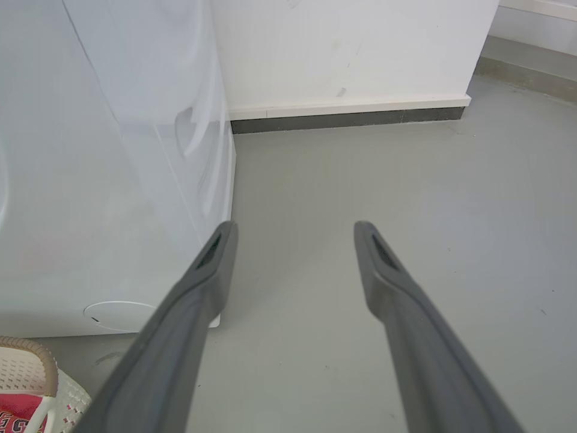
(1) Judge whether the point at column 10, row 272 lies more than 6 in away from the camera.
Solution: Yes
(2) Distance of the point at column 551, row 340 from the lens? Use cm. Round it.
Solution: 45 cm
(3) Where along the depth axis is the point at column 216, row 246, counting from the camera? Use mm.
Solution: 100 mm
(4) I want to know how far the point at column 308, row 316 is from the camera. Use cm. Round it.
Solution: 50 cm
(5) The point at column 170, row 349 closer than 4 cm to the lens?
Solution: No
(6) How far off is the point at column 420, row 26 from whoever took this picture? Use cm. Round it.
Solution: 71 cm
